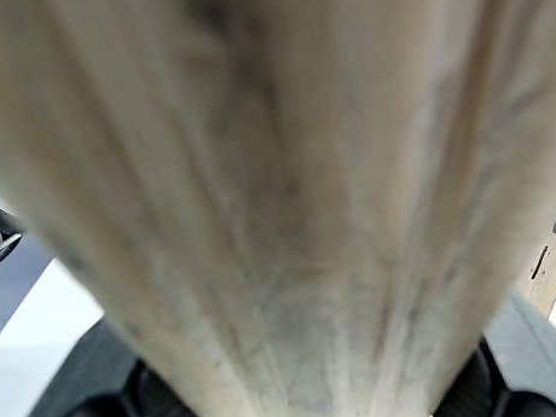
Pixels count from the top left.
Input: Can you tell how far the spot at pixel (35,312) is from the camera, in cm?
Output: 33.8 centimeters
Input: Depth of the spot at pixel (214,140) from the viewer, in cm?
Output: 4.4 centimeters
Input: Tell me how far it is between the spot at pixel (214,140) and the spot at pixel (35,312). Give it in cm.
Output: 36.8 centimeters
Input: How far back from the lens is the spot at pixel (158,233), in cm?
Output: 5.1 centimeters
Input: In this photo, does the spot at pixel (198,82) lie less than 8.7 centimeters from the point the shot was taken from? (Y/N)
Output: Y
Input: How far away does the spot at pixel (479,65) sit from the point where this was shot, in cm?
Output: 3.9 centimeters
Input: distance from camera to the spot at pixel (297,239), in cm?
Output: 4.9 centimeters
Input: Compute the depth of the spot at pixel (254,71) in camera coordinates. Give it in cm.
Output: 4.1 centimeters
